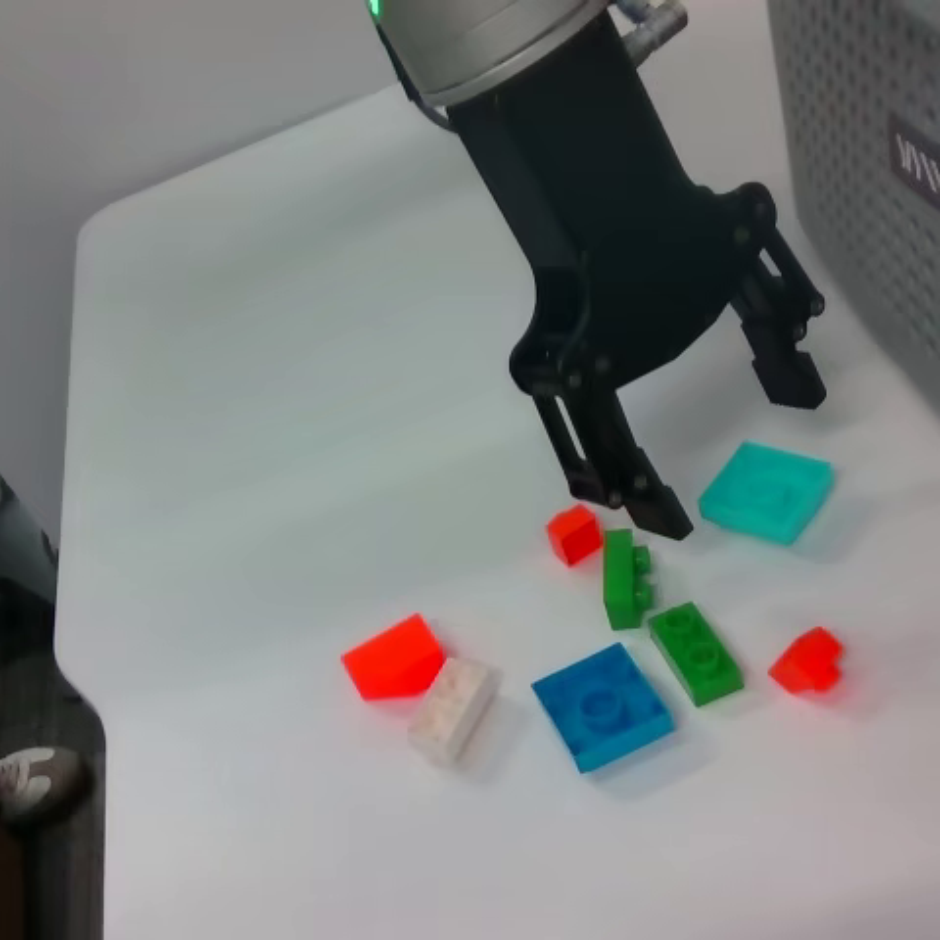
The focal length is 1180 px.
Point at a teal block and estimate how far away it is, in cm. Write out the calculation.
Location: (764, 492)
Edges: (716, 478), (819, 507)
Span in the image = sqrt((819 - 716)^2 + (507 - 478)^2) = 107 px
Actual span: about 3.5 cm
Distance from the camera = focal length * actual span / span in the image = 1180 * 3.5 / 107 = 38.6 cm
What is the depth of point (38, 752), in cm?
138.4
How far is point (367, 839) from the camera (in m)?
0.374
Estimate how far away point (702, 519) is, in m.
0.414
